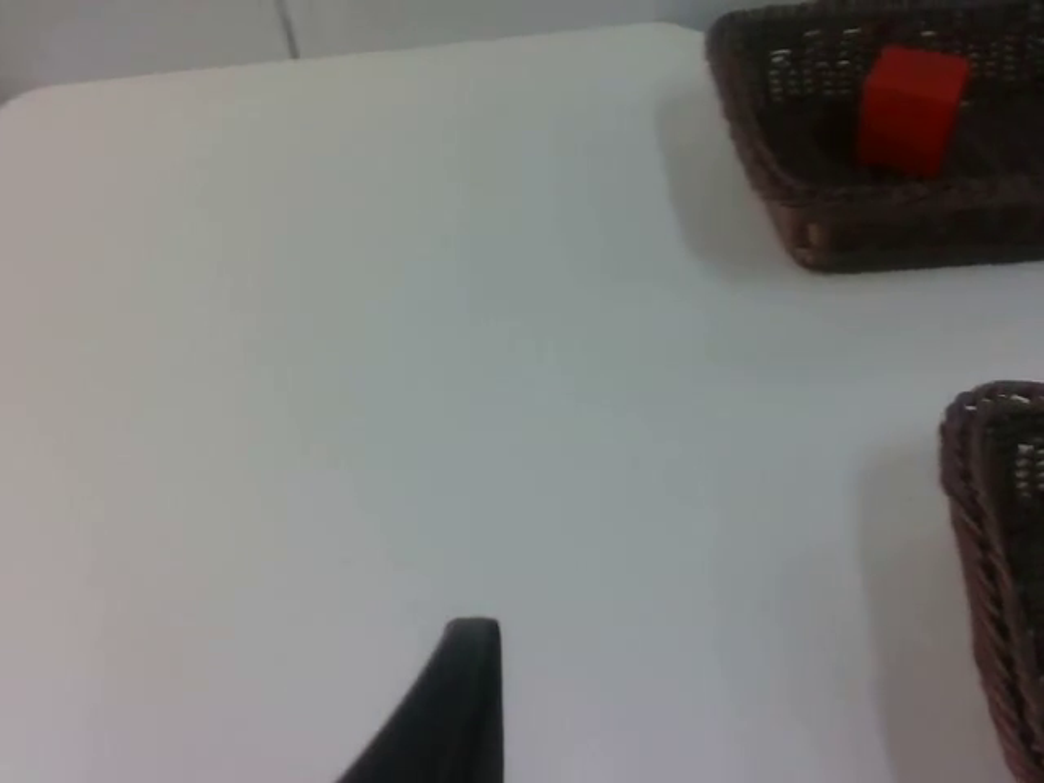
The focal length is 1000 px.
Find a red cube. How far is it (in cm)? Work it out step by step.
Location: (912, 110)
Edges: (892, 169), (923, 51)
Apparent span = √((923 - 892)² + (169 - 51)²) = 122 px
Real span ≈ 6.7 cm
Distance = focal length · real span / apparent span = 1000 · 6.7 / 122 = 54.9 cm
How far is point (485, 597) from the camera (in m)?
0.45
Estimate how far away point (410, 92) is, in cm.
70.1
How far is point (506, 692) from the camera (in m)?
0.42
